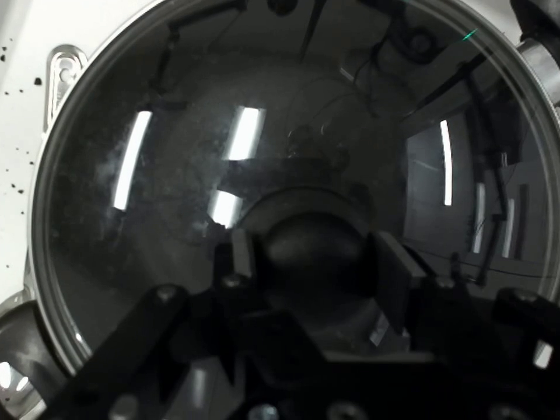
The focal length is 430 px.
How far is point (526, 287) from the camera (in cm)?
20.5
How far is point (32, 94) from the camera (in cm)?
33.2
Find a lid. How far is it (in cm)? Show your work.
Location: (357, 109)
Edge pixels: (34, 197), (557, 122)
Size in pixels = √((557 - 34)² + (197 - 122)²) = 528 px
True size ≈ 24.3 cm
Distance = focal length · true size / size in pixels = 430 · 24.3 / 528 = 19.8 cm
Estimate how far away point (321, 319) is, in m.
0.158
